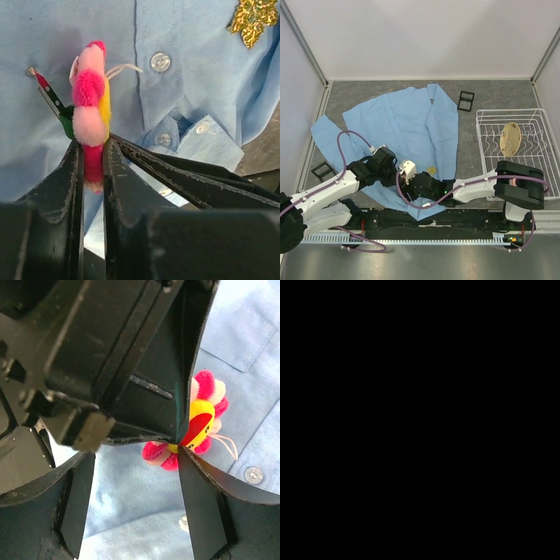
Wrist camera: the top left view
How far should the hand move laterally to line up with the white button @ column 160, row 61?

Right by 4.0 centimeters

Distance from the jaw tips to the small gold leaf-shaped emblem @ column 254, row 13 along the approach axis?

9.9 centimeters

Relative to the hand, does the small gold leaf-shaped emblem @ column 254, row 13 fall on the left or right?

Right

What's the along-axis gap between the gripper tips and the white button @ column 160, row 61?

6.4 centimeters

